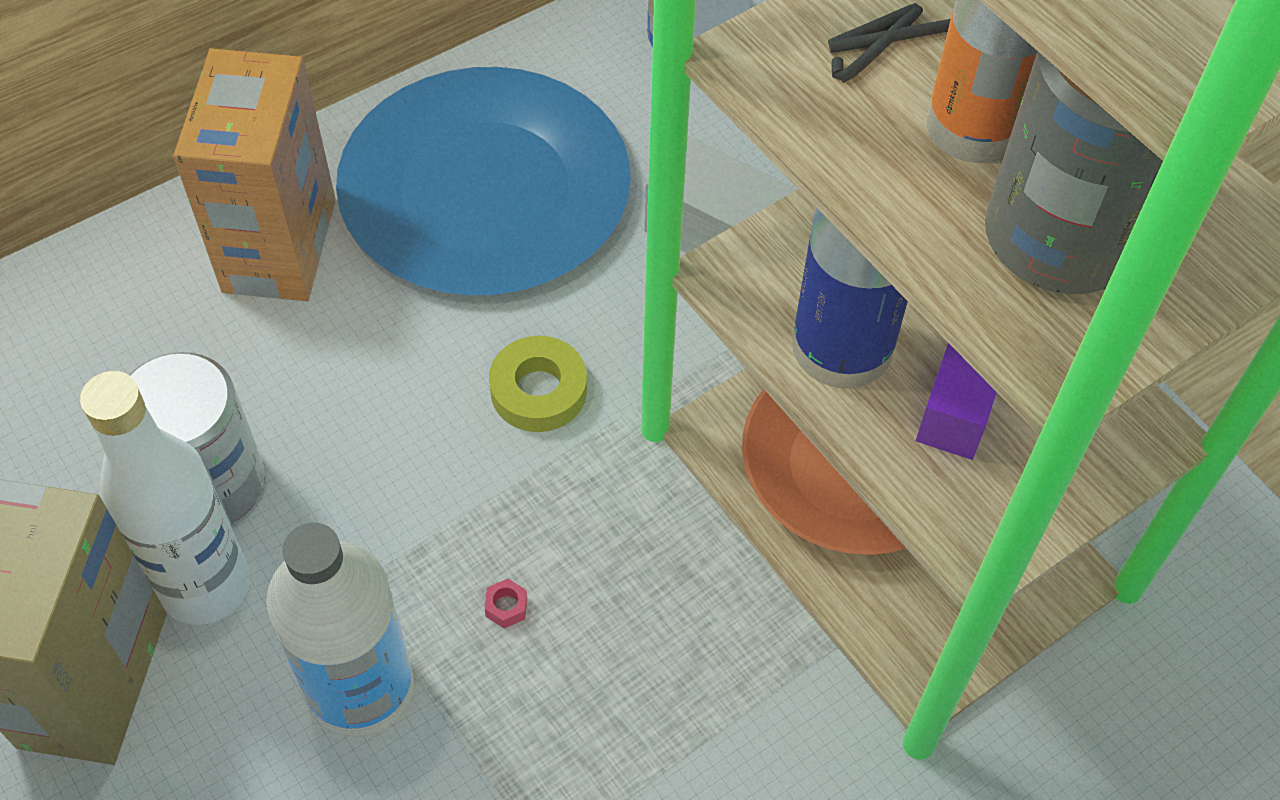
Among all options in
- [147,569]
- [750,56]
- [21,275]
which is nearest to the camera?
[750,56]

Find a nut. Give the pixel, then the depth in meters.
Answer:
(501, 592), 1.034 meters

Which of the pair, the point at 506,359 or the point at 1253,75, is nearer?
the point at 1253,75

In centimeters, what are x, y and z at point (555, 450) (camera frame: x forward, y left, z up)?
(109.9, 5.8, -3.5)

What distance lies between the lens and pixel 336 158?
4.041 feet

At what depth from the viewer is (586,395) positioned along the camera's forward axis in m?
1.121

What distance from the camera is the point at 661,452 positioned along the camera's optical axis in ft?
3.605

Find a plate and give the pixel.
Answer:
(483, 180)

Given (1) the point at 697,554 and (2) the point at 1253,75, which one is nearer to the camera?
(2) the point at 1253,75

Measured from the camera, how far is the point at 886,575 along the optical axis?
104.4cm

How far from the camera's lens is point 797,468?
108.0cm

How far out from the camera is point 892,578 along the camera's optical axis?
104.3 centimetres

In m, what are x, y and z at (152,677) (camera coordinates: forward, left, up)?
(1.008, 0.307, -0.175)

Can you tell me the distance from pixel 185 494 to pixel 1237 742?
65.6cm

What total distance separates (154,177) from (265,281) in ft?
1.062

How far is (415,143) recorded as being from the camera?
1233mm

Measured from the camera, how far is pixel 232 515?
1054 millimetres

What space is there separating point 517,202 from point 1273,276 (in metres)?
0.620

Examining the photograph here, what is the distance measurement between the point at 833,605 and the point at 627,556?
0.138 m
